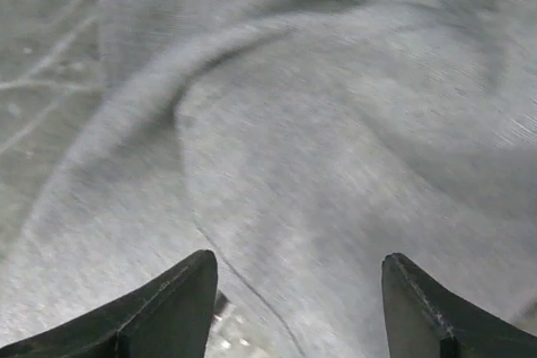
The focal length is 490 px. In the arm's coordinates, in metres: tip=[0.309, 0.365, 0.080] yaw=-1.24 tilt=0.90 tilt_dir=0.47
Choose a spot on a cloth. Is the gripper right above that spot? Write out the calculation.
Cloth: pixel (427, 95)
Going straight down, the gripper lands at: (332, 245)
Error right in the image ≈ 0.041 m
Error up in the image ≈ 0.061 m
Image right, in the arm's axes = (cos(yaw), sin(yaw)) = (cos(-1.24), sin(-1.24)) = (0.325, -0.946)
Image up, in the arm's axes = (-sin(yaw), cos(yaw)) = (0.946, 0.325)
Move = error right × image right + error up × image up = 0.041 × (0.325, -0.946) + 0.061 × (0.946, 0.325) = (0.071, -0.019) m
Goal = tip + move = (0.309, 0.365) + (0.071, -0.019) = (0.380, 0.346) m
Distance to move = √(0.071² + (-0.019)²) = 0.073 m
Lined up (within 0.02 m)? 0.073 ≥ 0.02, so no
